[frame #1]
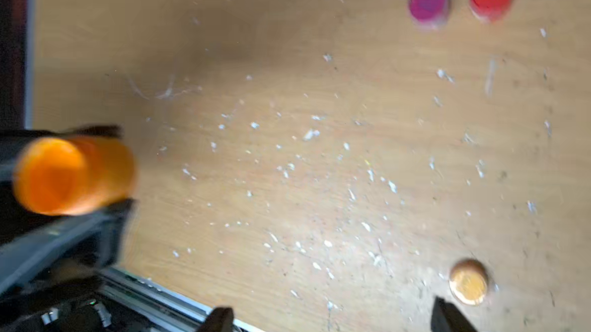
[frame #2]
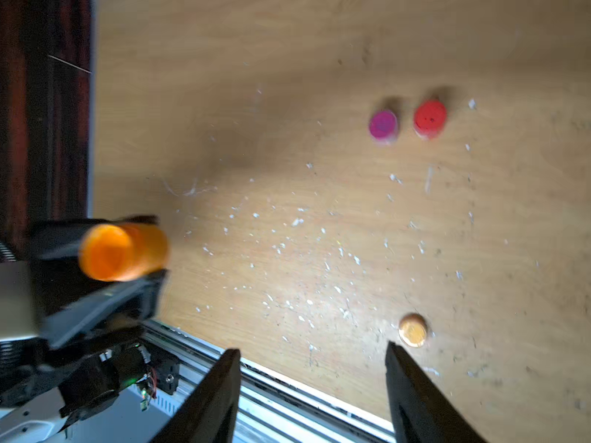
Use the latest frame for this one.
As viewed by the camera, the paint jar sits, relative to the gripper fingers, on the left.
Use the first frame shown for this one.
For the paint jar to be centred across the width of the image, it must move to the right.
